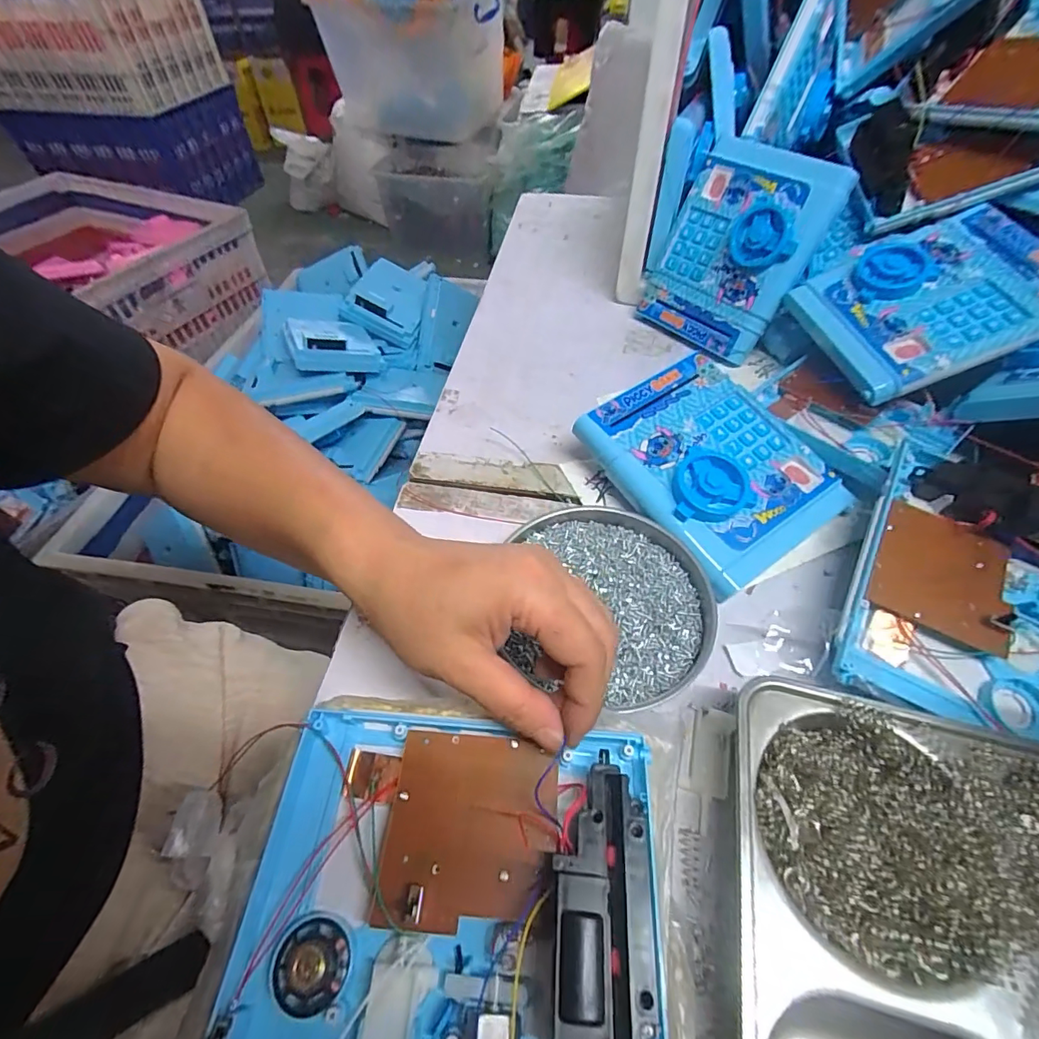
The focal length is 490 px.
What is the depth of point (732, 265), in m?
0.441
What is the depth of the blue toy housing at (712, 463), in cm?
35.8
